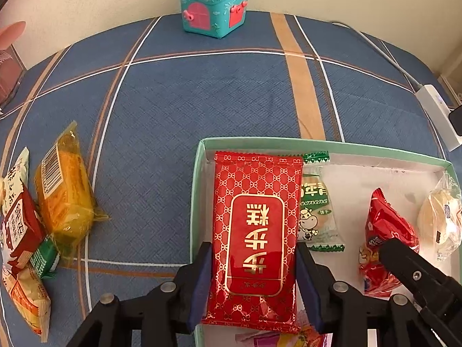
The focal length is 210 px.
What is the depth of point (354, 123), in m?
0.196
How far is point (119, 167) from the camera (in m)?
0.154
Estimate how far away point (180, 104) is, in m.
0.177
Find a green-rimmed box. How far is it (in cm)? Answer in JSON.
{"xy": [359, 160], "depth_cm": 17.0}
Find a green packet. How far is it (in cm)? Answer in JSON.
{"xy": [318, 231], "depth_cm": 13.4}
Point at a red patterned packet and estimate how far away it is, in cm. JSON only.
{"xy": [257, 189], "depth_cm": 12.3}
